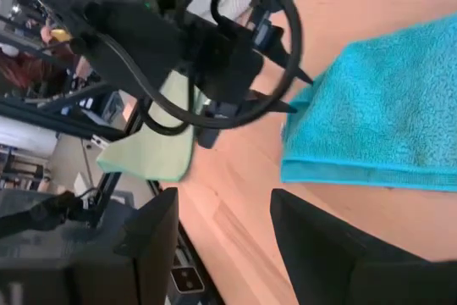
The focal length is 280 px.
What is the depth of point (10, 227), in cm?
68.8
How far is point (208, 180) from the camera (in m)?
0.454
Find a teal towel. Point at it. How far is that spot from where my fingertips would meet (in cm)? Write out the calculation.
Where the fingertips would meet: pixel (230, 199), depth ~ 10.9 cm
Teal towel: pixel (380, 130), depth ~ 26.3 cm
Ahead = object depth - fingertip depth = 26.3 - 10.9 = 15.4 cm
Right of the fingertips ~ 16.0 cm
Down from the fingertips ~ -3.9 cm
Straight-line distance = sqrt(ahead**2 + right**2 + down**2) = sqrt(15.4**2 + 16.0**2 + (-3.9)**2) = 22.5 cm
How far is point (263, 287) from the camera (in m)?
0.323
